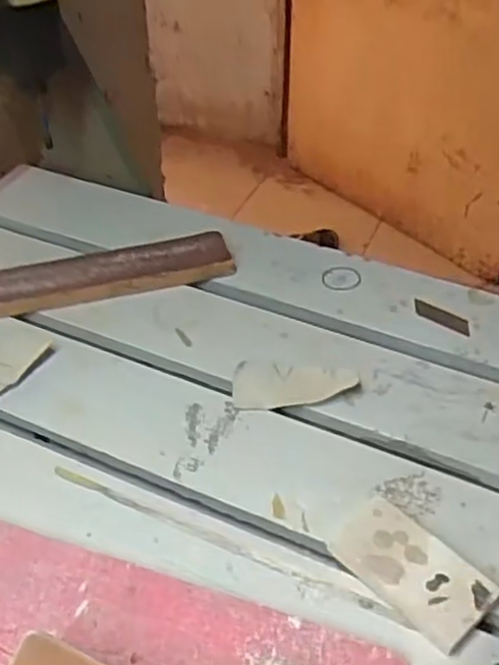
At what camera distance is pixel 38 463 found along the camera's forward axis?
0.505 meters

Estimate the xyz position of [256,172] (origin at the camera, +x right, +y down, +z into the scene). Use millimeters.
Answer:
(19, -468, 2179)

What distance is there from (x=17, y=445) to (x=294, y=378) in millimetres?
215

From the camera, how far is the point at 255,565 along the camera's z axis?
0.447 m

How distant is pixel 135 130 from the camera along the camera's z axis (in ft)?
4.757

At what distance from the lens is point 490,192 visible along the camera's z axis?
1.729 m

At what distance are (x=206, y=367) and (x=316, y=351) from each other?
91 millimetres

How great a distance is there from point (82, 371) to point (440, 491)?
289mm

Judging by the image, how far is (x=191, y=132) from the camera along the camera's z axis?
2434 millimetres

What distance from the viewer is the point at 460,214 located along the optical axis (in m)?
1.845

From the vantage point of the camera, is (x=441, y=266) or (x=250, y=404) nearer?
(x=250, y=404)

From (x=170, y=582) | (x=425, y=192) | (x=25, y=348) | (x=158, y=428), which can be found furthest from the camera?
(x=425, y=192)

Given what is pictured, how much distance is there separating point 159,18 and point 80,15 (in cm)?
101.5

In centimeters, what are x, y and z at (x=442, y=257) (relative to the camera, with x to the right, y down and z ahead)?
(51.1, -19.6, 194.0)

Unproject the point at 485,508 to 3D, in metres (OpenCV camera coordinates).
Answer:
(0.160, 0.120, 0.482)

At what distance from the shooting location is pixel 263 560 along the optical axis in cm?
45.1

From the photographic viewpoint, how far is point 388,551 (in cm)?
43.5

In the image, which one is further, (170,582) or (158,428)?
(158,428)

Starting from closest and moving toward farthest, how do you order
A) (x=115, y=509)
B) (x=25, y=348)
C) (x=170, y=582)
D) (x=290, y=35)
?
(x=170, y=582)
(x=115, y=509)
(x=25, y=348)
(x=290, y=35)

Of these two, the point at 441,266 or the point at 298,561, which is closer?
the point at 298,561

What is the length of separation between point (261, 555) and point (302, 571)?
29mm

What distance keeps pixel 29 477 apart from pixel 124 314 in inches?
6.77

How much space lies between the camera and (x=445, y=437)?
52.5cm
